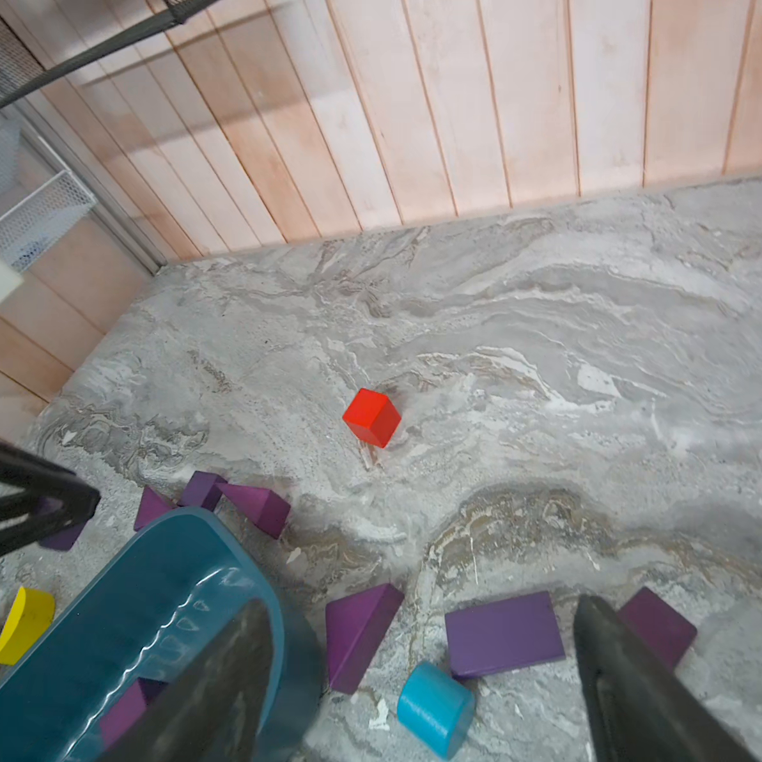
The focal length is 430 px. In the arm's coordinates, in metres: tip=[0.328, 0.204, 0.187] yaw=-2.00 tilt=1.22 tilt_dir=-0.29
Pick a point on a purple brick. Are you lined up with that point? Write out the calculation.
Purple brick: pixel (501, 635)
Spot straight below the gripper: (548, 718)
Gap right in the picture ≈ -0.016 m
Gap up in the picture ≈ 0.033 m
Picture right, in the arm's axes = (cos(yaw), sin(yaw)) = (cos(-2.00), sin(-2.00)) = (-0.416, -0.909)
Picture up, in the arm's axes = (-sin(yaw), cos(yaw)) = (0.909, -0.416)
Move = gap right * picture right + gap up * picture up = -0.016 * (-0.416, -0.909) + 0.033 * (0.909, -0.416) = (0.037, 0.001) m
Goal = tip + move = (0.328, 0.204) + (0.037, 0.001) = (0.365, 0.205) m
Length of the move = sqrt(0.037^2 + 0.001^2) = 0.037 m
Lined up (within 0.02 m)? 0.037 >= 0.02, so no
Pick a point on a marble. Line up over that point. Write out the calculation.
Marble: pixel (727, 392)
Spot straight below the gripper: (548, 718)
Gap right in the picture ≈ 0.145 m
Gap up in the picture ≈ 0.157 m
Picture right, in the arm's axes = (cos(yaw), sin(yaw)) = (cos(-2.00), sin(-2.00)) = (-0.416, -0.909)
Picture up, in the arm's axes = (-sin(yaw), cos(yaw)) = (0.909, -0.416)
Move = gap right * picture right + gap up * picture up = 0.145 * (-0.416, -0.909) + 0.157 * (0.909, -0.416) = (0.082, -0.197) m
Goal = tip + move = (0.328, 0.204) + (0.082, -0.197) = (0.410, 0.007) m
Length of the move = sqrt(0.082^2 + (-0.197)^2) = 0.213 m
Already lined up (within 0.02 m)? 0.213 >= 0.02, so no
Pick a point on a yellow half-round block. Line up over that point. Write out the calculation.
Yellow half-round block: pixel (32, 611)
Spot straight below the gripper: (548, 718)
Gap right in the picture ≈ -0.402 m
Gap up in the picture ≈ 0.074 m
Picture right, in the arm's axes = (cos(yaw), sin(yaw)) = (cos(-2.00), sin(-2.00)) = (-0.416, -0.909)
Picture up, in the arm's axes = (-sin(yaw), cos(yaw)) = (0.909, -0.416)
Move = gap right * picture right + gap up * picture up = -0.402 * (-0.416, -0.909) + 0.074 * (0.909, -0.416) = (0.234, 0.335) m
Goal = tip + move = (0.328, 0.204) + (0.234, 0.335) = (0.562, 0.539) m
Length of the move = sqrt(0.234^2 + 0.335^2) = 0.409 m
Already lined up (within 0.02 m)? 0.409 >= 0.02, so no
